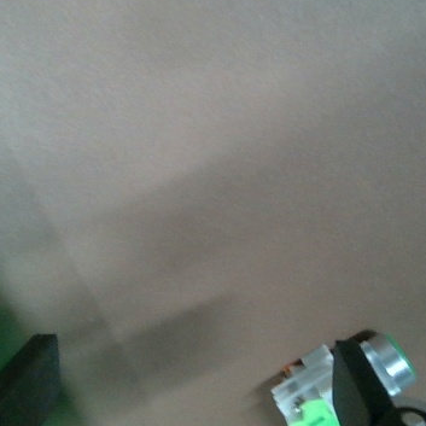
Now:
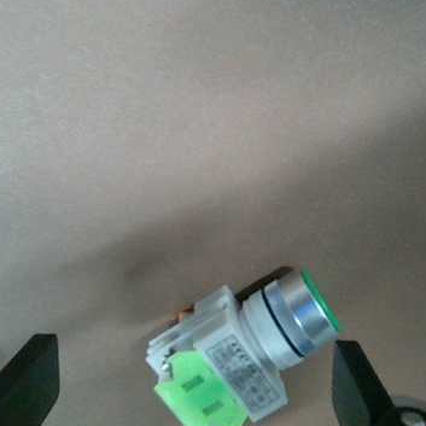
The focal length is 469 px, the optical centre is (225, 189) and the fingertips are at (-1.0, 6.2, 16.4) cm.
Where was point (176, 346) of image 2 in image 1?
[303, 396]
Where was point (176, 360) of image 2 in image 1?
[307, 406]
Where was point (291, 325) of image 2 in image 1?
[384, 374]
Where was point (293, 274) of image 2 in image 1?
[380, 337]
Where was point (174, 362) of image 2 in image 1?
[306, 408]
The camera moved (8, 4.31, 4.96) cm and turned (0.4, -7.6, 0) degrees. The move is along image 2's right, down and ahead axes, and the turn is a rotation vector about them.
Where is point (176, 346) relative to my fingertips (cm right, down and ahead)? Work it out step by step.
In image 1: (303, 396)
Lens distortion: small
Without the rotation = (303, 396) rotated by (-0.4, 7.6, 0) degrees = (369, 407)
Shift in x = 369 - 176 = 193 px
Pixels from centre = 369 - 225 = 144 px
Depth = (focal length * move right - pixels from centre * move ahead) / shift = (469 * 8 - 144 * 4.96) / 193 = (3752 - 714.24) / 193 = 3037.76 / 193 = 15.7 cm
Right of the camera = (x - centre x) * depth / focal length = (176 - 225) * 15.7 / 469 = -1.6 cm
Down from the camera = (y - centre y) * depth / focal length = (346 - 189) * 15.7 / 469 = 5.3 cm
Offset = (right, down, depth) - fingertips = (-1.6, 5.3, 15.7) - (-1.0, 6.2, 16.4) = (-0.6, -0.9, -0.7) cm
Between the fingers? yes
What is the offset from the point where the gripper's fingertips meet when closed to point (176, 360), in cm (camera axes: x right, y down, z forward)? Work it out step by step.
In image 1: (307, 406)
Lens distortion: small
Without the rotation = (307, 406) rotated by (-0.4, 7.6, 0) degrees = (373, 417)
Shift in x = 373 - 176 = 197 px
Pixels from centre = 373 - 225 = 148 px
Depth = (focal length * move right - pixels from centre * move ahead) / shift = (469 * 8 - 148 * 4.96) / 197 = (3752 - 734.08) / 197 = 3017.92 / 197 = 15.3 cm
Right of the camera = (x - centre x) * depth / focal length = (176 - 225) * 15.3 / 469 = -1.6 cm
Down from the camera = (y - centre y) * depth / focal length = (360 - 189) * 15.3 / 469 = 5.6 cm
Offset = (right, down, depth) - fingertips = (-1.6, 5.6, 15.3) - (-1.0, 6.2, 16.4) = (-0.6, -0.6, -1.1) cm
Between the fingers? yes
